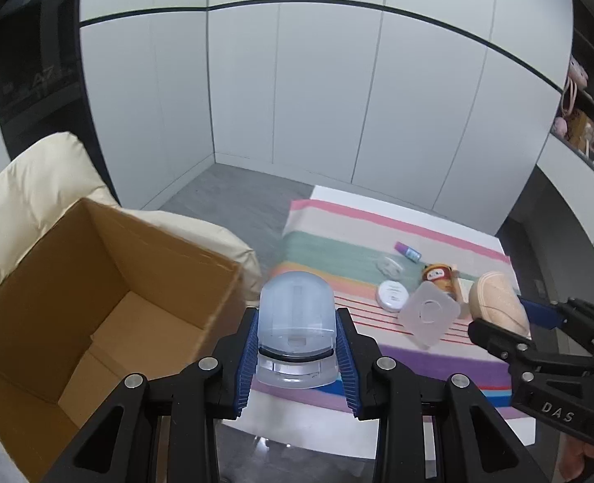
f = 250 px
[request] Need depth of the pouch @ (499, 303) from the camera. Answer in millimeters. Answer in a sentence.
[reply] That's 139mm.
[request] Give the range difference of the surface at (248, 185) relative to the small purple bottle @ (408, 252). Answer in millimeters. Tell me briefly.
[reply] 946mm, approximately.
[request] Depth order question: does the striped cloth @ (338, 237) come after the surface at (232, 256) going away from the camera?
[reply] yes
[request] If you measured from the camera, would the orange jar @ (439, 277) or the translucent bluish plastic container @ (295, 324) be closer? Answer in a sentence.
[reply] That's the translucent bluish plastic container.
[request] How far is it from the surface at (306, 451) over to the translucent bluish plastic container @ (295, 324)? Answer in millimeters. Tell me briefly.
[reply] Roughly 714mm in a straight line.
